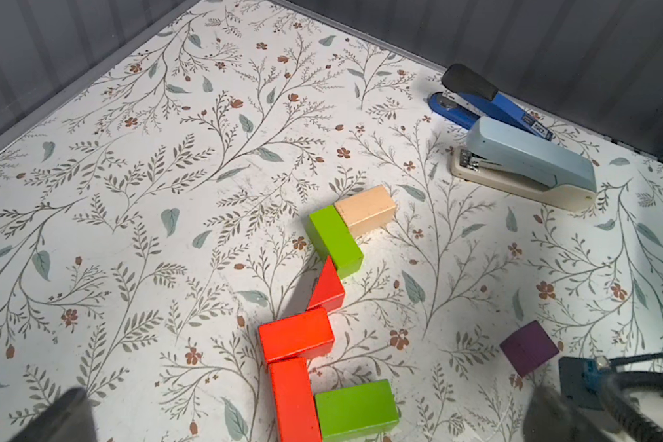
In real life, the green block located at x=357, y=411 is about six centimetres long.
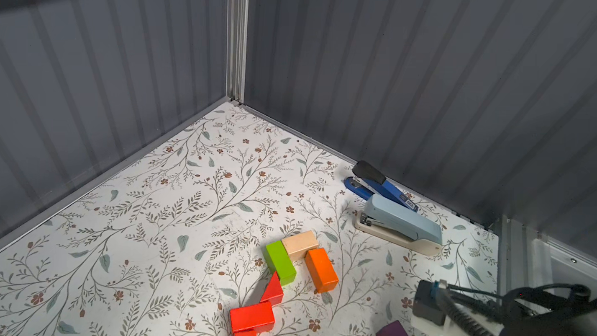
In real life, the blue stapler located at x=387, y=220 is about fourteen centimetres long.
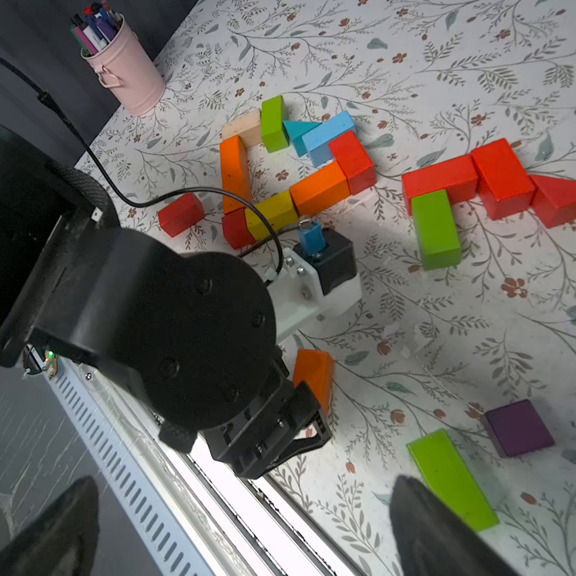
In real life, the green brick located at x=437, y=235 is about six centimetres long.
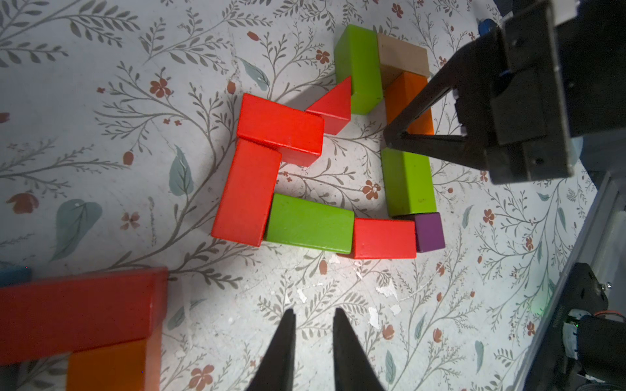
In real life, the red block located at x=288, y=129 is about six centimetres long.
